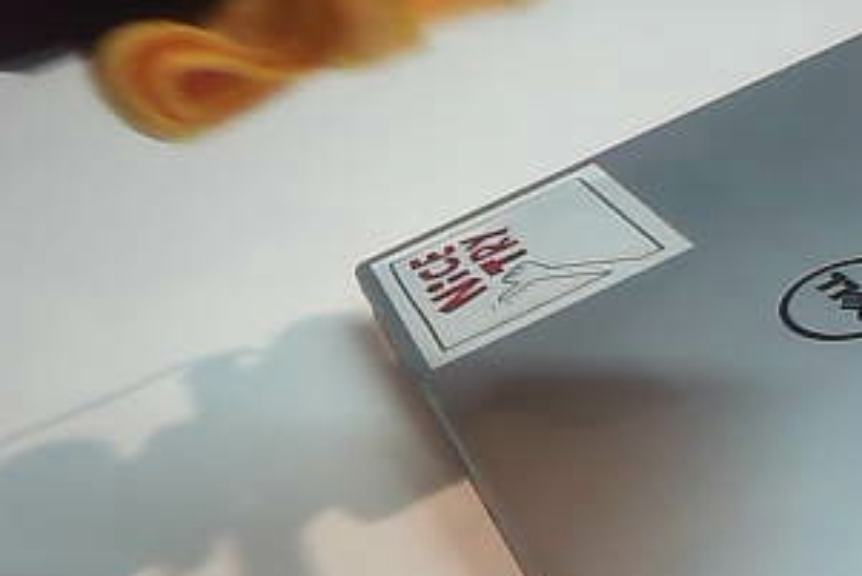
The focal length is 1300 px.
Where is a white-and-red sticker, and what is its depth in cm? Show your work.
Position in the image: (531, 262)
Edge pixels: (399, 317), (643, 203)
Size in the image = √((643 - 399)² + (317 - 203)²) = 269 px
Actual size ≈ 9.1 cm
Distance = focal length · actual size / size in the image = 1300 · 9.1 / 269 = 44.0 cm
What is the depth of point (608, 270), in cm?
40.9
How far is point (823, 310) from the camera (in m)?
0.354
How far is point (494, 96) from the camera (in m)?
0.634
